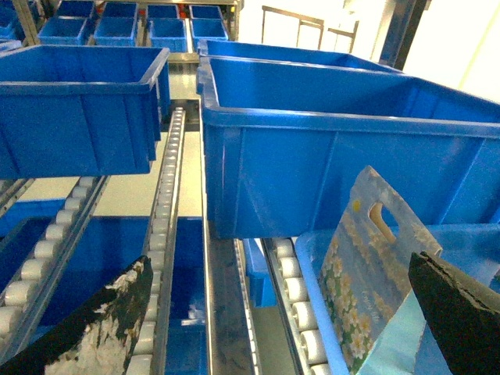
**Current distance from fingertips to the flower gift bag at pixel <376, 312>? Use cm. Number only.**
18.4

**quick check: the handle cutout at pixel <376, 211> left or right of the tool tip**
right

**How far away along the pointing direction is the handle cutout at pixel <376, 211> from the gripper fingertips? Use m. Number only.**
0.148

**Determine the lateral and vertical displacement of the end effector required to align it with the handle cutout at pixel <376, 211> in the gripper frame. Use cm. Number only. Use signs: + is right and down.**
(9.2, 7.9)

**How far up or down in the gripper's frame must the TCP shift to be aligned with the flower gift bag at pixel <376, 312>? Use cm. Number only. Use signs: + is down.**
13.6

